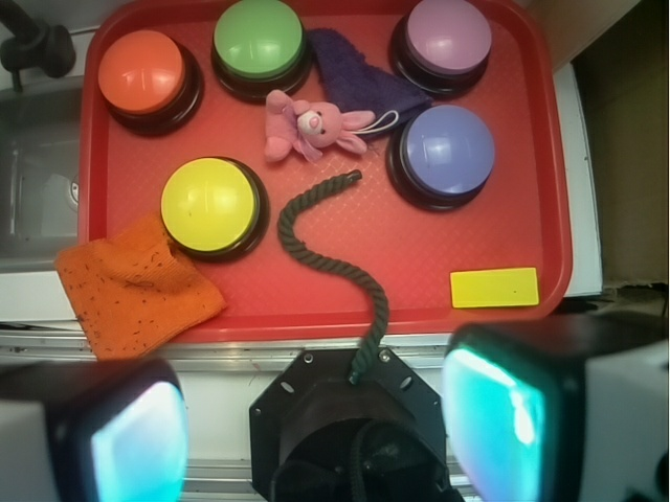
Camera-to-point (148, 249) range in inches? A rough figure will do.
Roughly 11 inches.

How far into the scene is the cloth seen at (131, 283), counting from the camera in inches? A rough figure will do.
Roughly 10 inches.

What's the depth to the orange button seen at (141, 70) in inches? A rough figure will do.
Roughly 11 inches.

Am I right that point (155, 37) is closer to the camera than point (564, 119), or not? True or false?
True.

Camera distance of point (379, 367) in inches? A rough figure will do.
Roughly 11 inches.

